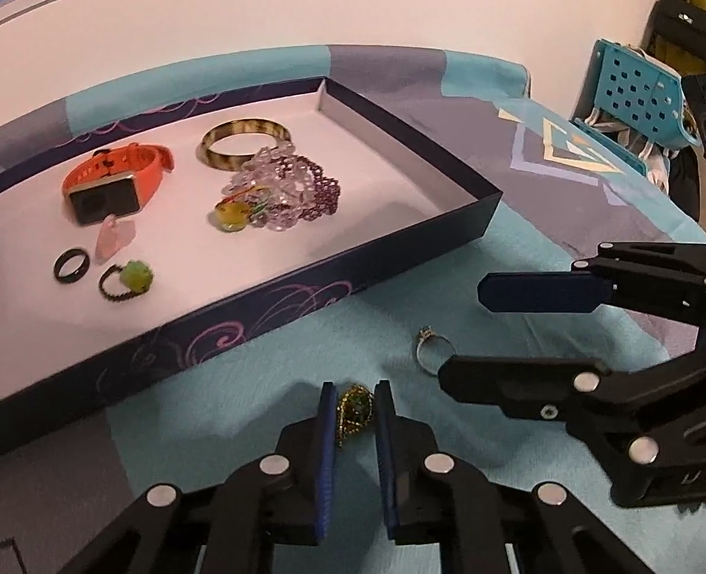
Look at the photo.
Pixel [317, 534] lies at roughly 0.065 metres from the camera.
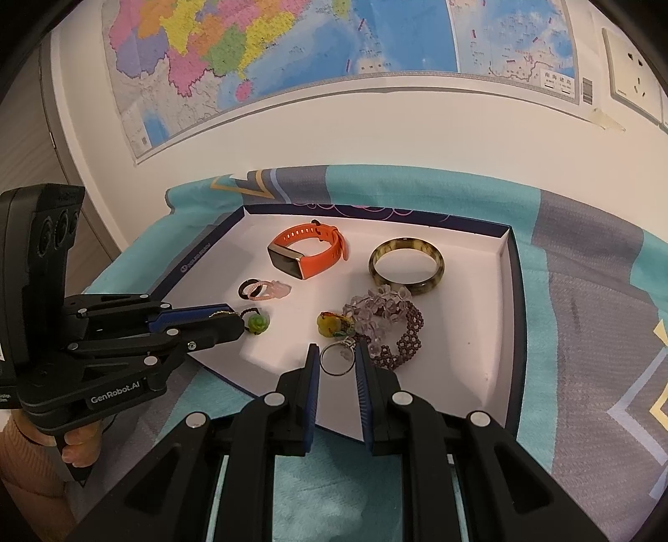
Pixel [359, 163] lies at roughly 0.286 metres from the camera.
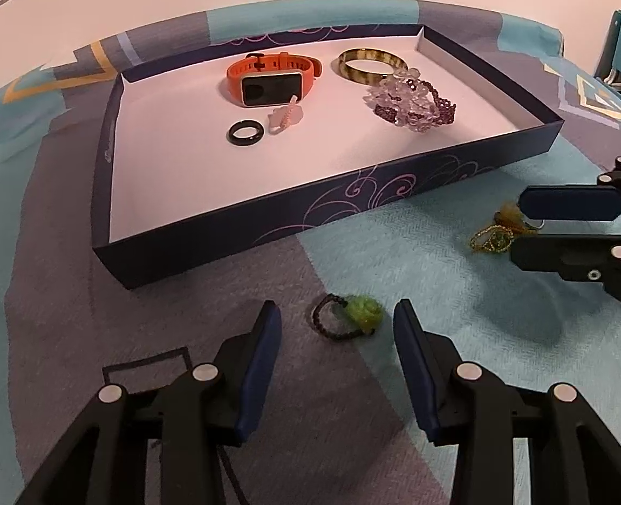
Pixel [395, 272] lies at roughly 0.144 metres from the camera.
